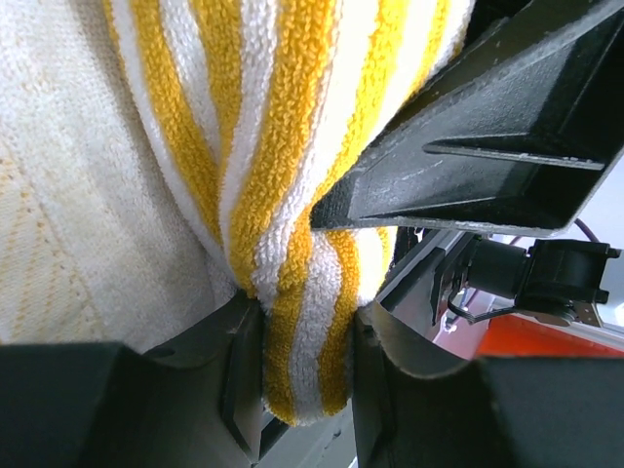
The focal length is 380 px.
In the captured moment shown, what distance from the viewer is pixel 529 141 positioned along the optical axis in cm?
10.3

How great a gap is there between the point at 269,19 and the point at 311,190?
3.8 cm

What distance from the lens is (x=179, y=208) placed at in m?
0.121

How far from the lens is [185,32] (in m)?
0.084

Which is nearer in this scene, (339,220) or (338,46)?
(338,46)

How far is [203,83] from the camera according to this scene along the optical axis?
3.61 inches

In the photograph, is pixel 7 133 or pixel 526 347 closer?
pixel 7 133

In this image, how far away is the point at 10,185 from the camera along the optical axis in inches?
3.62

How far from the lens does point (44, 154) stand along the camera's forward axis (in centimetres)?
9.5

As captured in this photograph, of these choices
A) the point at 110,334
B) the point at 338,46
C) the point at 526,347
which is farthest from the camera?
the point at 526,347

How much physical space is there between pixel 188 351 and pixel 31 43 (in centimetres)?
8.0

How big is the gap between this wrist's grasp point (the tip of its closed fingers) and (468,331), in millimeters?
554

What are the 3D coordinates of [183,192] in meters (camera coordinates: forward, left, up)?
(0.113, 0.039, 0.013)

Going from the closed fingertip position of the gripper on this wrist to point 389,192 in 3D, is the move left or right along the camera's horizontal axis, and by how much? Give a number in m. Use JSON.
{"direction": "right", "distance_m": 0.022}

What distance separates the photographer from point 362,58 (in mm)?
78

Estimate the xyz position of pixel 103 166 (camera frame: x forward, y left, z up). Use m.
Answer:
(0.108, 0.060, 0.020)

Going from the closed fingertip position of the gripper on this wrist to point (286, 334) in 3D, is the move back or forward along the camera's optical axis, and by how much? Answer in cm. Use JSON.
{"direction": "back", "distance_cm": 3.4}

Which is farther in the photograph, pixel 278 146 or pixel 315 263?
pixel 315 263

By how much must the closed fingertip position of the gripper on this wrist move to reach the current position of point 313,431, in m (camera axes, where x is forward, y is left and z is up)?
(0.113, -0.002, -0.115)

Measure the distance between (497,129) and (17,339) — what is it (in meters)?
0.140

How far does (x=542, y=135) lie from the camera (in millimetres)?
104

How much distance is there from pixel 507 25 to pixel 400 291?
284 mm

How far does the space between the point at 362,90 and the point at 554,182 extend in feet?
0.225

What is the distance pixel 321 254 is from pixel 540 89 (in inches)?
2.73

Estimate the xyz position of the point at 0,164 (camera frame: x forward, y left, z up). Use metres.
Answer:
(0.089, 0.074, 0.017)

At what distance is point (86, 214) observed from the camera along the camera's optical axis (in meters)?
0.108

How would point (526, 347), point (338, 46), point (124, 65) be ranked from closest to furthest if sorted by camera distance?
point (338, 46), point (124, 65), point (526, 347)
